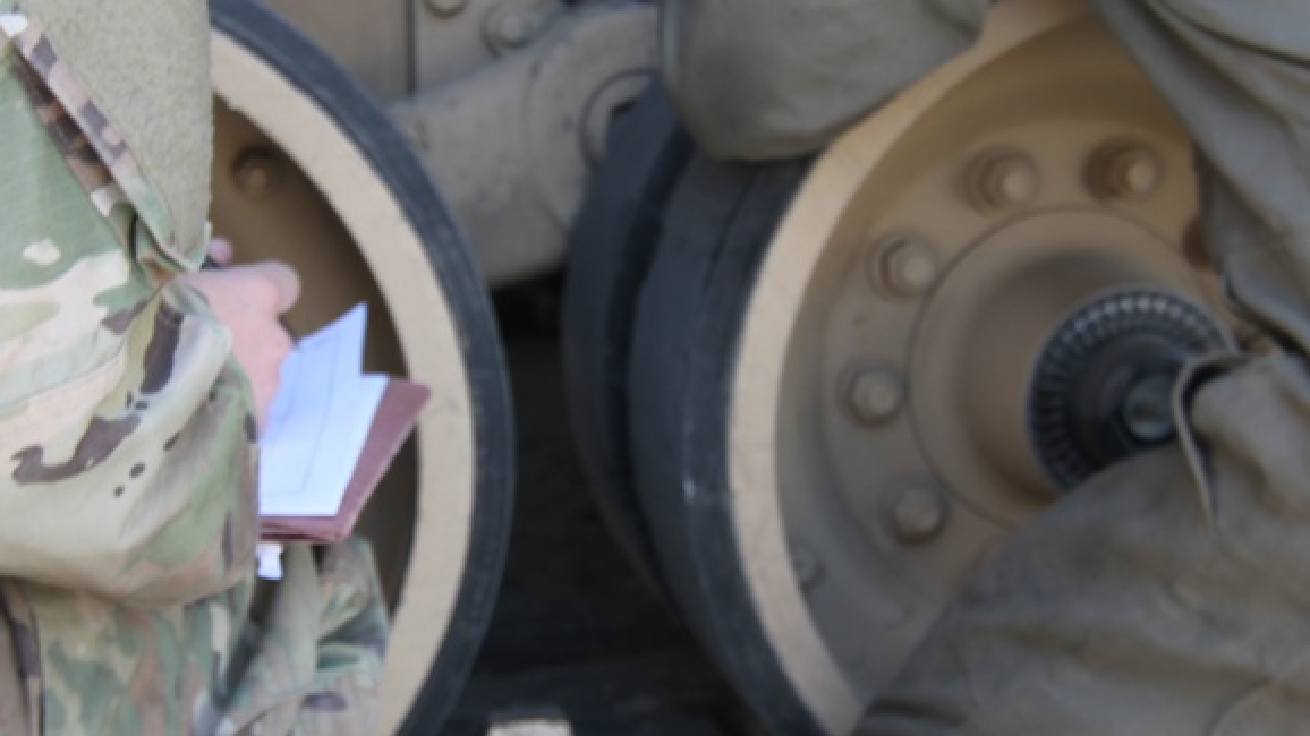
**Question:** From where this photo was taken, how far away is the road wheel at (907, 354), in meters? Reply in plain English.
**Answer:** I'd estimate 2.15 m.

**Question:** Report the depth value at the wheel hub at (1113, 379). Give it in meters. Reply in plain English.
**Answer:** Somewhere near 2.04 m.

